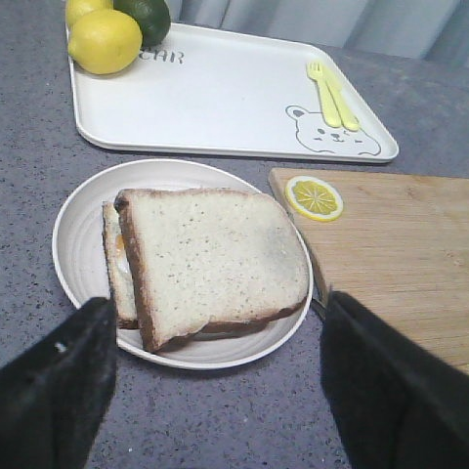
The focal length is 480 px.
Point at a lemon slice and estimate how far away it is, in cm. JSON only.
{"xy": [314, 197], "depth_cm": 45.4}
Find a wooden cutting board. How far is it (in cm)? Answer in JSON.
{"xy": [411, 254], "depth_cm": 44.0}
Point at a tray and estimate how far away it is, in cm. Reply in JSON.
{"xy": [227, 98], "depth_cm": 56.5}
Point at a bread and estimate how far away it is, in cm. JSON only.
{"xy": [223, 256], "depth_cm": 33.5}
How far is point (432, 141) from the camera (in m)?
0.63
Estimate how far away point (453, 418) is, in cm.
6.7
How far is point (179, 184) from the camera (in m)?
0.42
